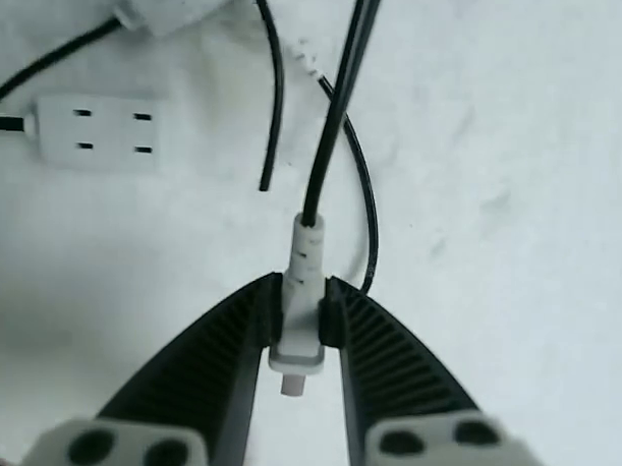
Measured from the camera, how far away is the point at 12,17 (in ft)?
0.583

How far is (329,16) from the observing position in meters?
0.182

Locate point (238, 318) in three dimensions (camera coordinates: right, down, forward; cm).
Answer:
(-1.8, 2.1, 11.5)

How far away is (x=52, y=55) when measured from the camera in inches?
7.15

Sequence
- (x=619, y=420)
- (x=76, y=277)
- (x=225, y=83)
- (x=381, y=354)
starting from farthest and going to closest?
(x=619, y=420) > (x=76, y=277) > (x=225, y=83) > (x=381, y=354)

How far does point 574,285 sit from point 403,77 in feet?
0.420

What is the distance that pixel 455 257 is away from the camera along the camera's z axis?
0.702 ft

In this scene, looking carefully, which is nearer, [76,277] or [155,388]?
[155,388]

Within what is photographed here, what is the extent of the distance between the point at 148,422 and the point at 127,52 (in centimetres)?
15.3

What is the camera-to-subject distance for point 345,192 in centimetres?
20.3

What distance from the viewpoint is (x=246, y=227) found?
0.675 ft

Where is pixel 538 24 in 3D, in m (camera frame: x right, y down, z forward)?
(0.092, -0.084, 0.186)

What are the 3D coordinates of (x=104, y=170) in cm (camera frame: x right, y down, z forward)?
(-8.8, -2.7, 19.6)

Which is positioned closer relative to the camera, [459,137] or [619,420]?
[459,137]

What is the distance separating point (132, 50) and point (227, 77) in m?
0.038

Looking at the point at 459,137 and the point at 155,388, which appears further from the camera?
the point at 459,137

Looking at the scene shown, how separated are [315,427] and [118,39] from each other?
20.0 cm

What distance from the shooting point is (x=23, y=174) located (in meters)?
0.195

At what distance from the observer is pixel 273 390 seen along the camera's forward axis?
0.230 m

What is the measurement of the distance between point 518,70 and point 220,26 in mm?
123

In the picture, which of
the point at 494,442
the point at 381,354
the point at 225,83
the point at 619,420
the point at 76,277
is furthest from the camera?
the point at 619,420

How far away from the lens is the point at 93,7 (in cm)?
17.8

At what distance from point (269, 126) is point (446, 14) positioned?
0.274 feet
